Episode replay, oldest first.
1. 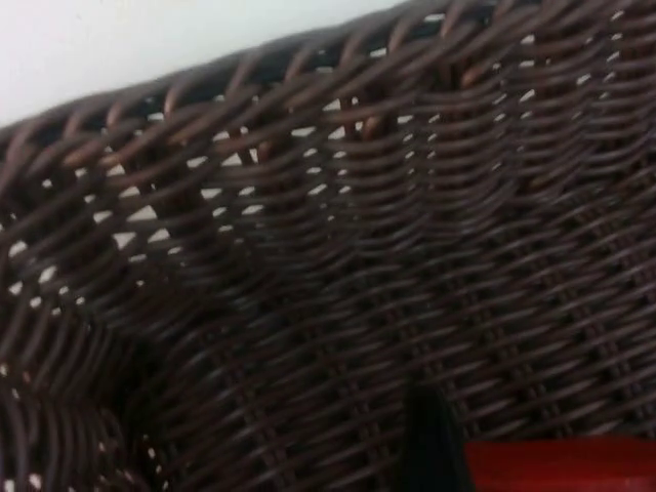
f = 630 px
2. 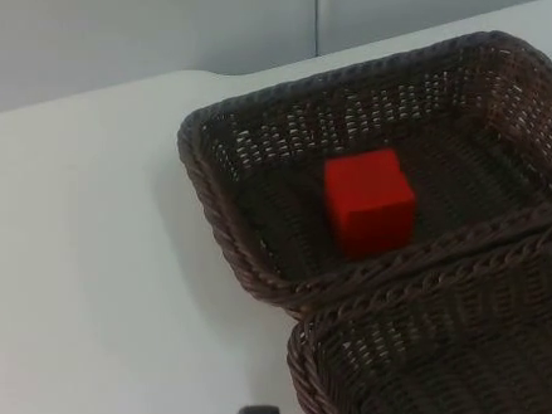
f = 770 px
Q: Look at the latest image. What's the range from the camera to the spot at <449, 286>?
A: 0.470 m
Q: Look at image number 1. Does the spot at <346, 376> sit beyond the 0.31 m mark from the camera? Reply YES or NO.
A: NO
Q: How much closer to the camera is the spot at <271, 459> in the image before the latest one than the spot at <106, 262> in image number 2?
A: 0.414 m
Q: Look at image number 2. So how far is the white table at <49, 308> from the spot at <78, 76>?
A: 0.235 m
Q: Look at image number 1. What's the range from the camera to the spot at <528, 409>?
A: 0.160 m
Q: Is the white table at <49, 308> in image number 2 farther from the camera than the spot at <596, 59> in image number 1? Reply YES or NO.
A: YES
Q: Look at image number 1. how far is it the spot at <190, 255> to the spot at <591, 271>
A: 0.107 m
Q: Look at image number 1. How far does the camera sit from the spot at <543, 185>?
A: 0.177 m
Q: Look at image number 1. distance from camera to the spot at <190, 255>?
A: 0.149 m
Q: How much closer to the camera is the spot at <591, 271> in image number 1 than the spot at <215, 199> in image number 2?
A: 0.337 m
